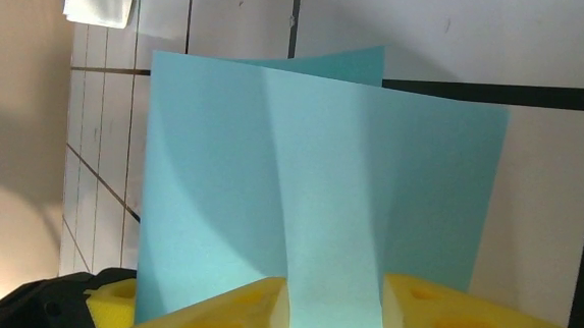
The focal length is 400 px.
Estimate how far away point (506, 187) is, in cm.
8.2
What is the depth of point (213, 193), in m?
0.117
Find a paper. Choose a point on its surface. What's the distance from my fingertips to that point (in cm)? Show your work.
Where the fingertips would meet: pixel (334, 296), depth ≈ 9.3 cm
Paper: pixel (318, 181), depth ≈ 10.2 cm
Ahead = object depth − fingertip depth = 10.2 − 9.3 = 0.9 cm
Right of the fingertips ≈ -0.4 cm
Down from the fingertips ≈ -2.6 cm
Straight-line distance = √(ahead² + right² + down²) = √(0.9² + (-0.4)² + (-2.6)²) = 2.8 cm
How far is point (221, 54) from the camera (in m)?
0.183
